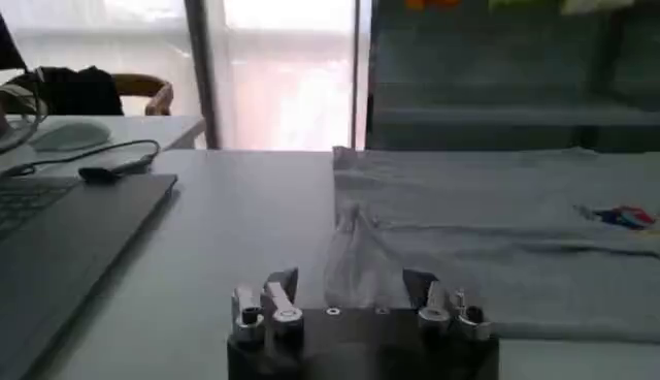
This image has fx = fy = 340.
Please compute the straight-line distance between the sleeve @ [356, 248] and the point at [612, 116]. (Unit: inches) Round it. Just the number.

44

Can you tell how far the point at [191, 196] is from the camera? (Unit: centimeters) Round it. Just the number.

38

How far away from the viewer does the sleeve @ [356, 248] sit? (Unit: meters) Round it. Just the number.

0.29

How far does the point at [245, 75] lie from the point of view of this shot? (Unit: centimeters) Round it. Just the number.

154

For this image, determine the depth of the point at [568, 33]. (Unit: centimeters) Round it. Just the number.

125

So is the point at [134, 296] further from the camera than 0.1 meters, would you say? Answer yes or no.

Yes.

